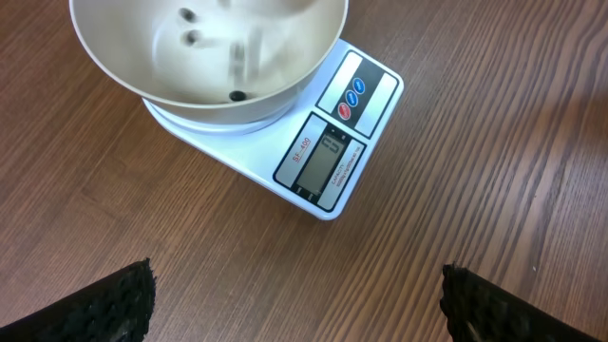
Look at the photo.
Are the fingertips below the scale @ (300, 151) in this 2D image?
yes
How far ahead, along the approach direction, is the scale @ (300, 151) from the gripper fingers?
6.4 in
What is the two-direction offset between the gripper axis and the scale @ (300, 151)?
0.1 in left, 0.9 in down
